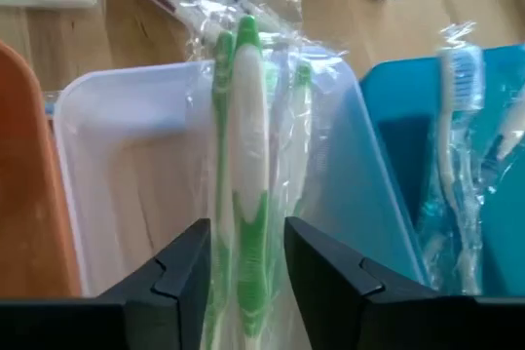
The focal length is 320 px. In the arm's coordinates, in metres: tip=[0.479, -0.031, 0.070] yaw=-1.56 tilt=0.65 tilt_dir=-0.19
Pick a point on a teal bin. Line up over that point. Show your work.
Teal bin: pixel (506, 233)
Spot straight below the gripper: (249, 229)
Offset right in the picture: about 0.185 m
Offset up in the picture: about 0.007 m
Picture right, in the arm's axes = (cos(yaw), sin(yaw)) = (cos(-1.56), sin(-1.56)) = (0.011, -1.000)
Picture up, in the arm's axes = (-sin(yaw), cos(yaw)) = (1.000, 0.011)
Move = offset right * picture right + offset up * picture up = 0.185 * (0.011, -1.000) + 0.007 * (1.000, 0.011) = (0.009, -0.185) m
Target = tip + move = (0.479, -0.031) + (0.009, -0.185) = (0.488, -0.216) m
Length of the move = sqrt(0.009^2 + (-0.185)^2) = 0.185 m
Lined up already (within 0.02 m)? 0.185 >= 0.02, so no
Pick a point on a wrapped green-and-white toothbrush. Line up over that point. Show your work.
Wrapped green-and-white toothbrush: pixel (243, 145)
Spot straight below the gripper: (249, 229)
Offset right in the picture: about -0.004 m
Offset up in the picture: about 0.028 m
Picture right, in the arm's axes = (cos(yaw), sin(yaw)) = (cos(-1.56), sin(-1.56)) = (0.011, -1.000)
Picture up, in the arm's axes = (-sin(yaw), cos(yaw)) = (1.000, 0.011)
Move = offset right * picture right + offset up * picture up = -0.004 * (0.011, -1.000) + 0.028 * (1.000, 0.011) = (0.028, 0.004) m
Target = tip + move = (0.479, -0.031) + (0.028, 0.004) = (0.507, -0.027) m
Length of the move = sqrt(0.028^2 + 0.004^2) = 0.028 m
Lined up already (within 0.02 m)? 0.028 >= 0.02, so no
